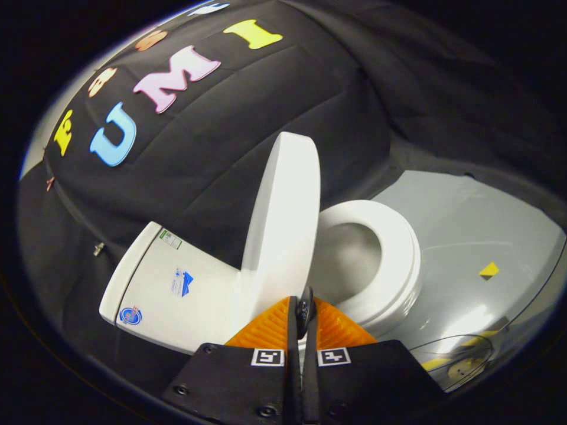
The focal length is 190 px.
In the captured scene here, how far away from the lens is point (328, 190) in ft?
3.092

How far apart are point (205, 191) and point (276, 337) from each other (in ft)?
2.828

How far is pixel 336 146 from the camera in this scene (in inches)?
32.59

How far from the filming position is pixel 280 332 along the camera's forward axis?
0.086 meters

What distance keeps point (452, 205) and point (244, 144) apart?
2.957ft

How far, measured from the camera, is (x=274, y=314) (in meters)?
0.108

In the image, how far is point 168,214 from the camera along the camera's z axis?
2.825 ft

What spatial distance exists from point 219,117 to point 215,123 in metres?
0.033

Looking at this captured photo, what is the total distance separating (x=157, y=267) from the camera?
1.245 feet

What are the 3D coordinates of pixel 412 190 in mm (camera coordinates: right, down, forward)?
(602, -128, 762)

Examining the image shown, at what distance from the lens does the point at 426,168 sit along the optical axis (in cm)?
81.0

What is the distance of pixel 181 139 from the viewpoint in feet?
2.307

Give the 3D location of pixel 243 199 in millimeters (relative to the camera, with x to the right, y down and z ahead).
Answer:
(-191, -69, 898)

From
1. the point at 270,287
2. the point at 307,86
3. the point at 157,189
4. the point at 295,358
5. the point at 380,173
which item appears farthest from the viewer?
the point at 380,173

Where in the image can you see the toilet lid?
(282, 224)

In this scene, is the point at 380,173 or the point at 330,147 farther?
the point at 380,173

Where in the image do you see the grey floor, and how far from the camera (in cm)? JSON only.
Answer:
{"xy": [467, 236], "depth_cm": 42.4}

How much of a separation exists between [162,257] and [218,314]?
0.215 metres

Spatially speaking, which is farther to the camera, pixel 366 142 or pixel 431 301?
pixel 366 142
